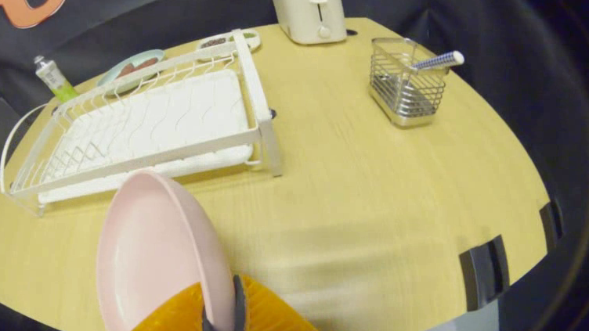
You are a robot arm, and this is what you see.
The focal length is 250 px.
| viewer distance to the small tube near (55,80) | 37.6 cm. |
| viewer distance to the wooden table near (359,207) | 24.6 cm. |
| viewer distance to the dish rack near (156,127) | 33.4 cm. |
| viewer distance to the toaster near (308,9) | 40.9 cm. |
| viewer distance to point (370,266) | 20.4 cm. |
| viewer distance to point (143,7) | 52.3 cm. |
